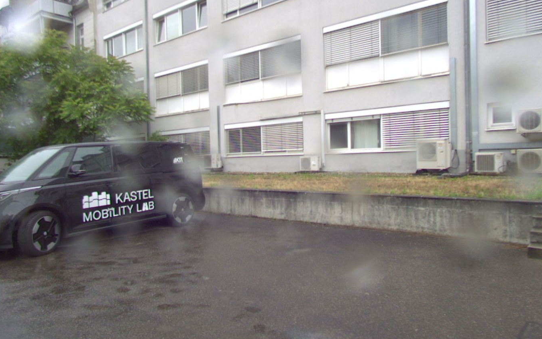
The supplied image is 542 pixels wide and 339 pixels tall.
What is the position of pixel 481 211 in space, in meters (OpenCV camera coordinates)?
(3.38, 0.65, 6.61)

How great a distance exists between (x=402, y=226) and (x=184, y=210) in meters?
4.52

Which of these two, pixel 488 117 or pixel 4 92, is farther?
pixel 4 92

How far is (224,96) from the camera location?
17.9 m

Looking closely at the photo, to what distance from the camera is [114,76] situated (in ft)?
63.7

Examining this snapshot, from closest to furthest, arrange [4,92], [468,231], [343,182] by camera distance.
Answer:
[468,231] → [343,182] → [4,92]

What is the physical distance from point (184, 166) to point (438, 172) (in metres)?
7.73

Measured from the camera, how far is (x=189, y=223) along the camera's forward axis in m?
8.94

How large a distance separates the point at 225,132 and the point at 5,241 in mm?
12365

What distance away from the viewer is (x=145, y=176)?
26.1 feet

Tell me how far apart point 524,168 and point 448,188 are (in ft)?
13.1

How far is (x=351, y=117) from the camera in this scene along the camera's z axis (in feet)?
46.1

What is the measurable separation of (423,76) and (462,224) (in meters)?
6.82

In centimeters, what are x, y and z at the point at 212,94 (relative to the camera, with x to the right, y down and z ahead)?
(-272, -335, 1833)

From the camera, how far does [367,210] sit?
25.7ft

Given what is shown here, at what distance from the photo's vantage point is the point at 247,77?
674 inches

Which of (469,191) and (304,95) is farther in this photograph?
(304,95)

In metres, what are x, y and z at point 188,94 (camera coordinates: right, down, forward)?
(-4.09, -3.58, 19.58)

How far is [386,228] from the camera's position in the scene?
7.62m

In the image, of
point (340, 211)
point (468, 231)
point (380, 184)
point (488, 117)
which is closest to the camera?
point (468, 231)

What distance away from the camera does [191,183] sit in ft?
29.8

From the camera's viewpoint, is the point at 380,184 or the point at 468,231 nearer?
the point at 468,231

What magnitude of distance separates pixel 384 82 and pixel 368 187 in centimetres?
558
